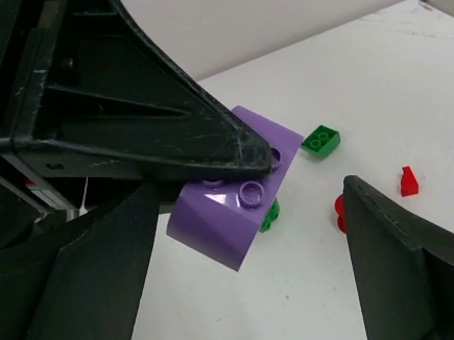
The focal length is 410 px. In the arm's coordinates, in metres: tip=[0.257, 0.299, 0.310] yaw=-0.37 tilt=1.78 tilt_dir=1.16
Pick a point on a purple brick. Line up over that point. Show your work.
Purple brick: pixel (217, 216)
Where the gripper would land: (250, 186)
Offset right in the image ≈ -0.013 m
Offset up in the image ≈ -0.007 m
Image right, in the arm's axes = (cos(yaw), sin(yaw)) = (cos(-0.37), sin(-0.37)) = (0.932, -0.362)
Image up, in the arm's axes = (-sin(yaw), cos(yaw)) = (0.362, 0.932)
Move = offset right · image right + offset up · image up = -0.013 · (0.932, -0.362) + (-0.007) · (0.362, 0.932) = (-0.015, -0.002) m
New position = tip + move = (0.257, 0.299) + (-0.015, -0.002) = (0.242, 0.297) m
Length of the move = √((-0.015)² + (-0.002)²) = 0.015 m
Lined up before moving (within 0.02 m)? 0.015 < 0.02, so yes
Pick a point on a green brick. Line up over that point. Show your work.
Green brick: pixel (321, 141)
Where the gripper would land: (250, 186)
Offset right in the image ≈ 0.033 m
Offset up in the image ≈ 0.316 m
Image right, in the arm's axes = (cos(yaw), sin(yaw)) = (cos(-0.37), sin(-0.37)) = (0.932, -0.362)
Image up, in the arm's axes = (-sin(yaw), cos(yaw)) = (0.362, 0.932)
Move = offset right · image right + offset up · image up = 0.033 · (0.932, -0.362) + 0.316 · (0.362, 0.932) = (0.145, 0.283) m
New position = tip + move = (0.257, 0.299) + (0.145, 0.283) = (0.402, 0.582) m
Length of the move = √(0.145² + 0.283²) = 0.318 m
Lined up before moving (within 0.02 m)? 0.318 ≥ 0.02, so no
